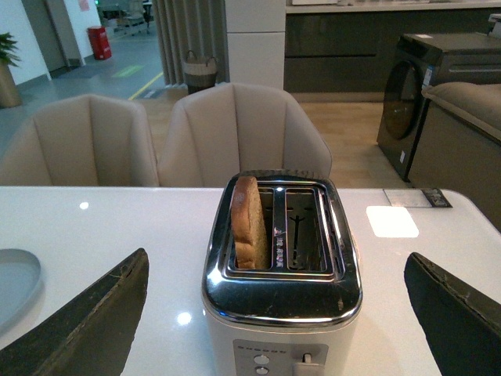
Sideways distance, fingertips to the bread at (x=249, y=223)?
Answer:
From here, 0.4in to the left.
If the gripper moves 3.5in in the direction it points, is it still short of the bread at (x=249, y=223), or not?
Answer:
Yes
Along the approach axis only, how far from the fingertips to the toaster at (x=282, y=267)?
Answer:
5.9in from the fingertips.
